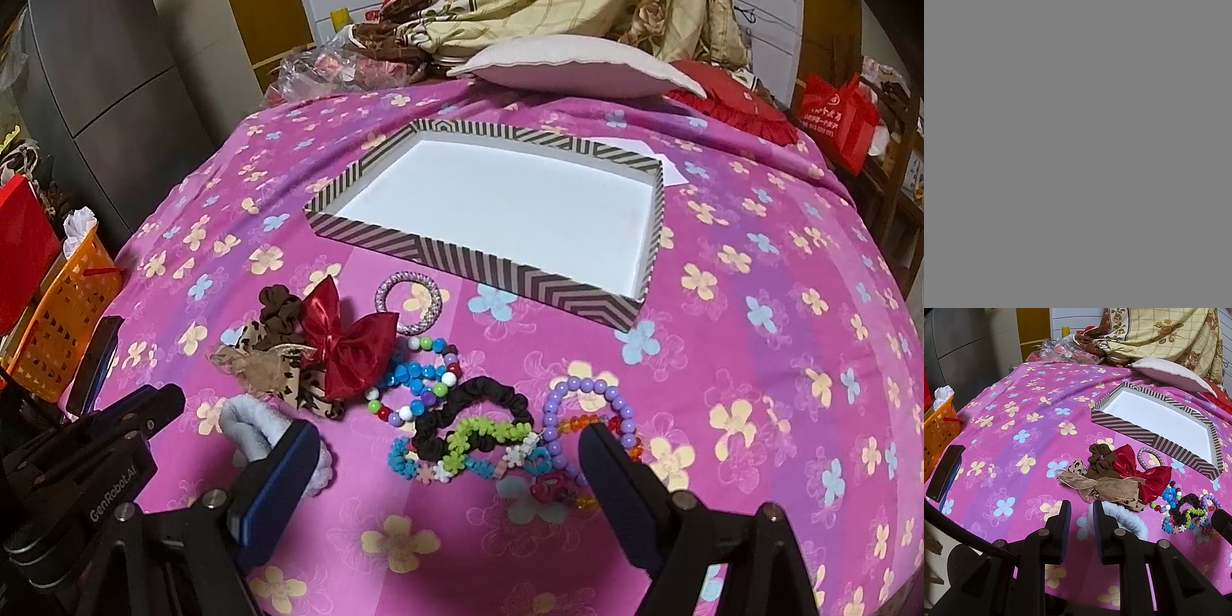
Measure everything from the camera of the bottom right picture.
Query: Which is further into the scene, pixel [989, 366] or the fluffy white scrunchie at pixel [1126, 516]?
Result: pixel [989, 366]
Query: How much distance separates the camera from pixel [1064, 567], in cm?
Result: approximately 15.7 centimeters
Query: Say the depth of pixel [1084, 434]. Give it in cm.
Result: approximately 30.9 centimeters
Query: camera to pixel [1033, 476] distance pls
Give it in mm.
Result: approximately 246 millimeters
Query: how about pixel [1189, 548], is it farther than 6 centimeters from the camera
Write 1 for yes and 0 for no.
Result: 1
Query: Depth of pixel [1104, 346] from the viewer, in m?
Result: approximately 0.704 meters
